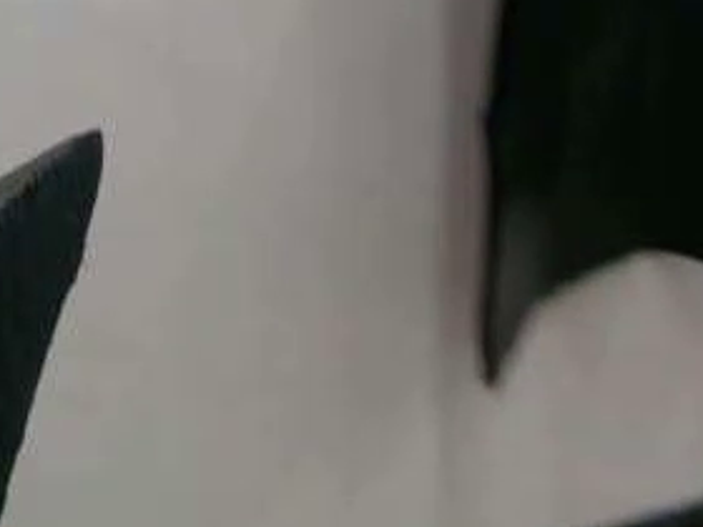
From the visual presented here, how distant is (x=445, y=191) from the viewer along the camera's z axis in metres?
0.460

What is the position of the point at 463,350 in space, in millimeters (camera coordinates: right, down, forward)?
(67, 38, 494)

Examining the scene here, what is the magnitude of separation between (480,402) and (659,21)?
0.200 meters

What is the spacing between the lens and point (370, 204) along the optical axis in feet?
1.470

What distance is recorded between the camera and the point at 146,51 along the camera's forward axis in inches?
15.17

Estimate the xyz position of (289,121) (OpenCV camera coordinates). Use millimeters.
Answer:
(-32, -56, 418)

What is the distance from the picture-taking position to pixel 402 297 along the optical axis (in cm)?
47.3

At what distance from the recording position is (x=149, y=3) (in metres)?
0.378

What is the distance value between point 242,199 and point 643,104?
0.726 feet

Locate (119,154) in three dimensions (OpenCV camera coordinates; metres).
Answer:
(-0.114, -0.041, 0.398)

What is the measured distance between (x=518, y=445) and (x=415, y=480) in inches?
2.72

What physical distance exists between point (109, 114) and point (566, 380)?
303 millimetres

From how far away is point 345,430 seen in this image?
488 millimetres

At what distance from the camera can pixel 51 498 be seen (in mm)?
448

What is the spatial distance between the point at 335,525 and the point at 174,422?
0.114 m

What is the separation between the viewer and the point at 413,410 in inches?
19.56

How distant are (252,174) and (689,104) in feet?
0.805

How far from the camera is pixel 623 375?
52.4 cm
